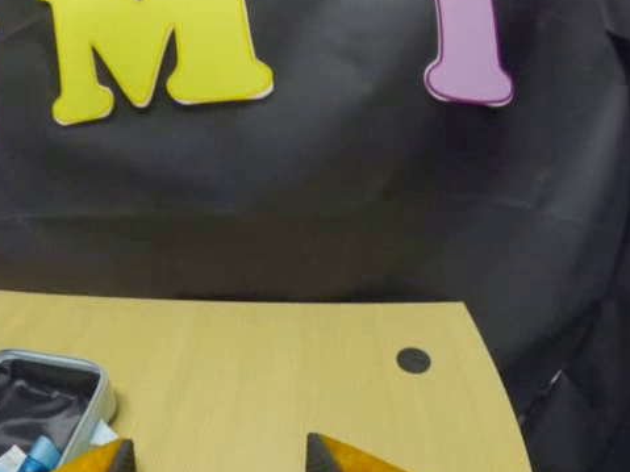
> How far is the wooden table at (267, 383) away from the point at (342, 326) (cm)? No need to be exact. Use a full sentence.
The straight-line distance between the wooden table at (267, 383) and the point at (342, 326) is 18 cm.
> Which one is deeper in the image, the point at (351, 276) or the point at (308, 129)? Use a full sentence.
Depth comparison of the point at (308, 129) and the point at (351, 276): the farther is the point at (351, 276).
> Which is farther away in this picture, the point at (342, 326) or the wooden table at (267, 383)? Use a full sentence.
In terms of distance to the camera, between the point at (342, 326) and the wooden table at (267, 383) the larger belongs to the point at (342, 326).
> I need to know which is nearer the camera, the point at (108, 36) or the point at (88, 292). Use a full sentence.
The nearer to the camera, of the point at (108, 36) and the point at (88, 292), is the point at (108, 36).
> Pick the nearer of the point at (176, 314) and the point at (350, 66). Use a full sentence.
Depth-wise, of the point at (176, 314) and the point at (350, 66), the nearer is the point at (350, 66).
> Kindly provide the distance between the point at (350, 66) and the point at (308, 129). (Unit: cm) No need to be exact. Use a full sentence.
Going straight from the point at (350, 66) to the point at (308, 129) covers 12 cm.
